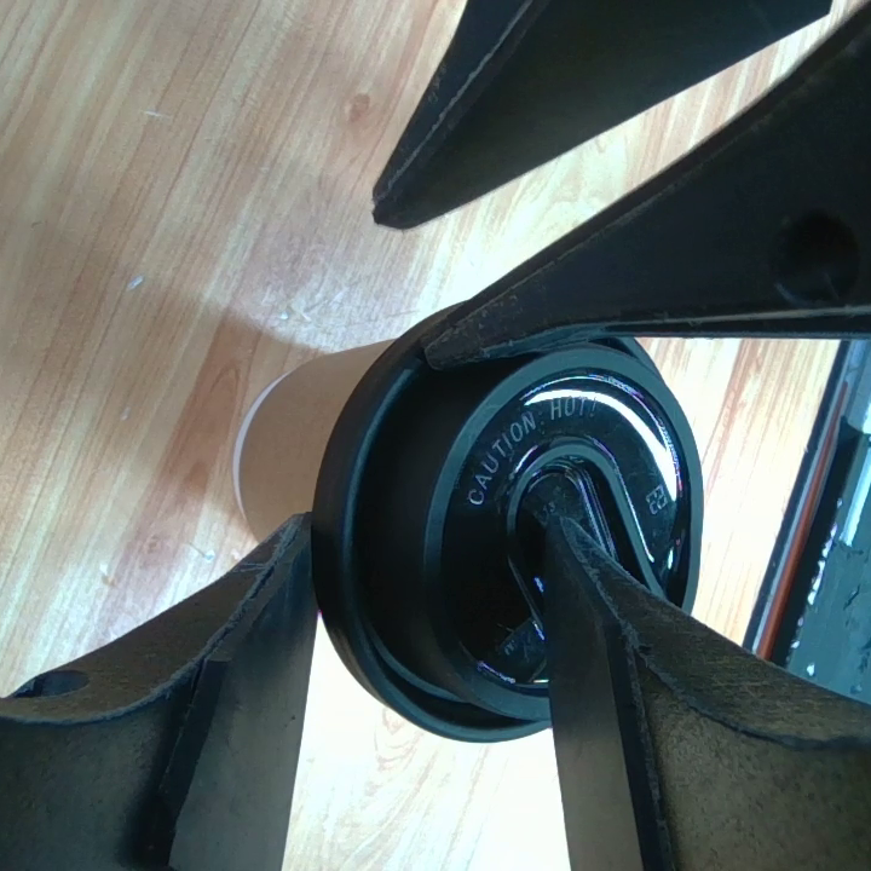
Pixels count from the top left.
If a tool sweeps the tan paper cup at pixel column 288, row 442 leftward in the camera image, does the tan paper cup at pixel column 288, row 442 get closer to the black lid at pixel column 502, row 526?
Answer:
no
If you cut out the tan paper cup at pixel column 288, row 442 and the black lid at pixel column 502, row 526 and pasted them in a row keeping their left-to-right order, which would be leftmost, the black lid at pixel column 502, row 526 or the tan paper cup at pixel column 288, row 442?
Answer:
the tan paper cup
